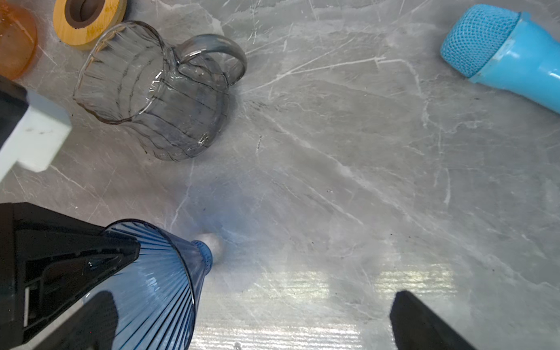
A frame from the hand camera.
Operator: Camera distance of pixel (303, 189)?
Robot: I'd say 25.3 cm.
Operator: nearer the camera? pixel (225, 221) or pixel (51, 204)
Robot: Pixel (225, 221) is nearer the lens.
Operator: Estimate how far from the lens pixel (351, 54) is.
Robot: Depth: 25.2 cm.
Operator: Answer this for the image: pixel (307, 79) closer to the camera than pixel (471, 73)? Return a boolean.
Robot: false
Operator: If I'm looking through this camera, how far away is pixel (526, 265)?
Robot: It's roughly 22.0 cm from the lens.
